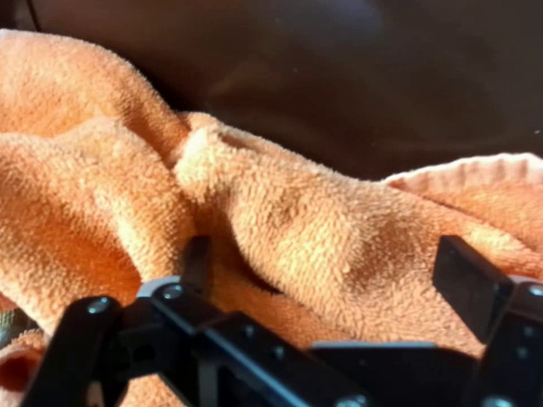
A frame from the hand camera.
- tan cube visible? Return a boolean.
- False
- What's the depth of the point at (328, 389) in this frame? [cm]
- The point at (328, 389) sits about 7.3 cm away.
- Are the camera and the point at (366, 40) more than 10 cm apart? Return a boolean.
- True
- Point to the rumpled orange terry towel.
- (296, 226)
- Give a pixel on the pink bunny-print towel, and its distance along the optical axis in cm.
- No pink bunny-print towel in view, so I can't say.
